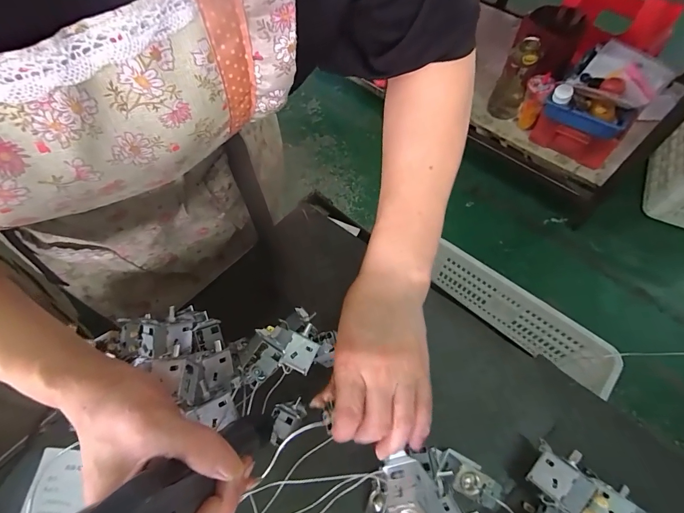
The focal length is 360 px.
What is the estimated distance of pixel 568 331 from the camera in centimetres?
88.2

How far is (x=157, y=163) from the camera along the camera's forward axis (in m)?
0.248

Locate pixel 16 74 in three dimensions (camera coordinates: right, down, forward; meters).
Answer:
(-0.153, -0.085, 0.169)

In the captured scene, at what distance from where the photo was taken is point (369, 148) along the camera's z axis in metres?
1.519

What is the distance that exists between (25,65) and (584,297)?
1443 mm

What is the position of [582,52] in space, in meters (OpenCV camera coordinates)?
(0.831, -0.702, 1.299)

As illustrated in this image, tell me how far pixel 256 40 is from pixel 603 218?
1.298m

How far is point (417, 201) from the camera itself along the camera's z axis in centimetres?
29.0

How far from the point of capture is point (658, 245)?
45.98 inches

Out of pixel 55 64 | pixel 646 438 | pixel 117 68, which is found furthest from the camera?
pixel 646 438

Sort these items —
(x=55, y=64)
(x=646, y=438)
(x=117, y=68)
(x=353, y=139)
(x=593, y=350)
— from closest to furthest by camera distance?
(x=55, y=64) → (x=117, y=68) → (x=593, y=350) → (x=646, y=438) → (x=353, y=139)

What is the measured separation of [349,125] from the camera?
5.190 feet

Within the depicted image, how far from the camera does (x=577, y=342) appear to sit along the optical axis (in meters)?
0.880

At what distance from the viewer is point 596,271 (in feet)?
3.964

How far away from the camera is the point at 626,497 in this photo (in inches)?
12.18

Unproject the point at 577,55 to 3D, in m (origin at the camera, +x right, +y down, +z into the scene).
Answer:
(0.822, -0.699, 1.309)

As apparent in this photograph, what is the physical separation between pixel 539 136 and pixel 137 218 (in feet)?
4.219

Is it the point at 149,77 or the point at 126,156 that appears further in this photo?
the point at 126,156

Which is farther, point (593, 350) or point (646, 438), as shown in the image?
point (646, 438)

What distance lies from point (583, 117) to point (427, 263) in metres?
1.133

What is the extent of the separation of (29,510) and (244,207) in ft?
1.218

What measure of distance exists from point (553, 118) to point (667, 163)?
493 millimetres

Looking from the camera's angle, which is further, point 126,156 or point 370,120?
point 370,120
